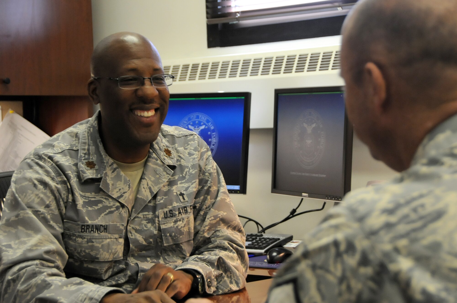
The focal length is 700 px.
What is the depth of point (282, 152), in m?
2.452
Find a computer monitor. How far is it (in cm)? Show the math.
Pixel: (311, 143)
Edge pixels: (309, 87), (314, 197)
Span in the image = √((314 - 309)² + (197 - 87)²) = 110 px
Real span ≈ 37.5 cm
Depth = focal length × real span / span in the image = 700 × 37.5 / 110 = 238.6 cm
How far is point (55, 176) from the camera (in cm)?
184.4
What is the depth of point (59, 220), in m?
1.818
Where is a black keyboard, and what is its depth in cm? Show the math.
Pixel: (265, 241)
Edge pixels: (245, 244), (292, 237)
Span in the image = √((292 - 245)² + (244 - 237)²) = 48 px
Real span ≈ 15.7 cm
Depth = focal length × real span / span in the image = 700 × 15.7 / 48 = 229.0 cm
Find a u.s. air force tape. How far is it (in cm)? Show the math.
Pixel: (175, 211)
Edge pixels: (158, 215), (192, 208)
Span in the image = √((192 - 158)² + (215 - 208)²) = 35 px
Real span ≈ 9.8 cm
Depth = focal length × real span / span in the image = 700 × 9.8 / 35 = 196.0 cm
